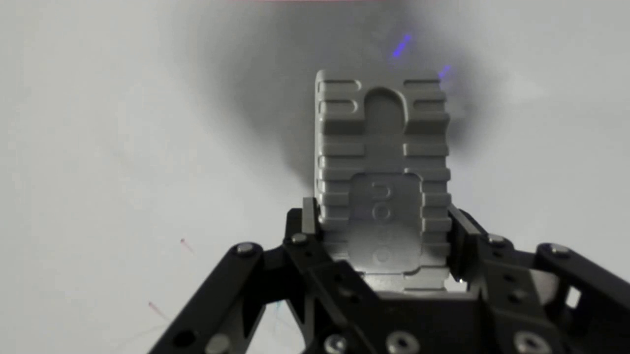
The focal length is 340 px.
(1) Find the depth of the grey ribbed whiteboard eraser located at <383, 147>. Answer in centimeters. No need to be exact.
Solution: About 14 cm
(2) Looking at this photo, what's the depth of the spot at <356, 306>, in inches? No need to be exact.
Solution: About 3 in
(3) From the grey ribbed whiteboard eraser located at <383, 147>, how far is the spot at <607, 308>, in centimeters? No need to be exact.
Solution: About 9 cm
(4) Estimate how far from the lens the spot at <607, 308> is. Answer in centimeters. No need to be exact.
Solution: About 10 cm
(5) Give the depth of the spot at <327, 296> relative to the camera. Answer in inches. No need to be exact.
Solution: About 3 in
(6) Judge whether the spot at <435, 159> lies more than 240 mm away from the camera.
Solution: No
